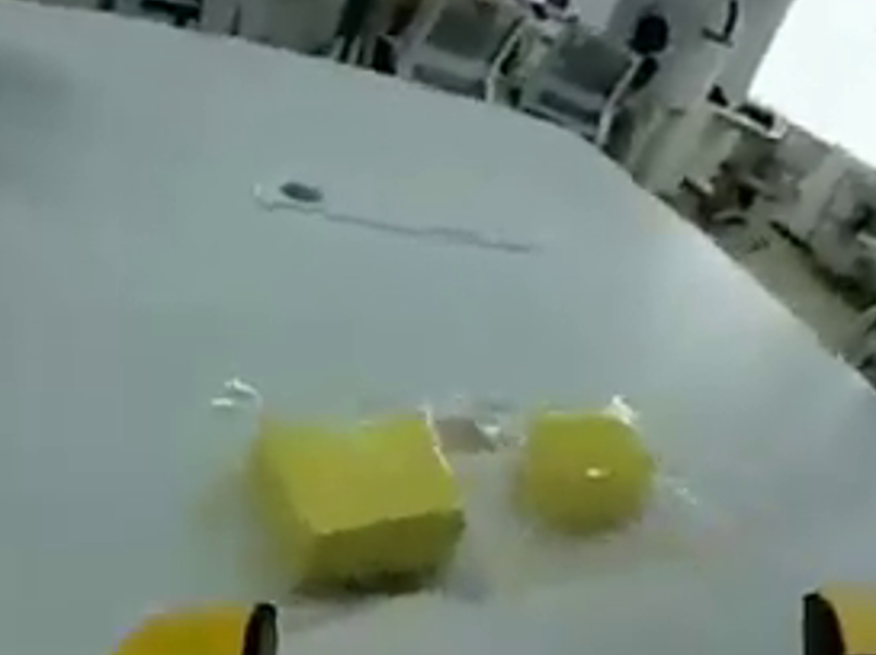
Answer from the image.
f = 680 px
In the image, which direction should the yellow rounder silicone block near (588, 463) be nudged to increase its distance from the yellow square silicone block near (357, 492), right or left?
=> right
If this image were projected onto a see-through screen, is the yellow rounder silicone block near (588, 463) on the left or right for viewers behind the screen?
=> left
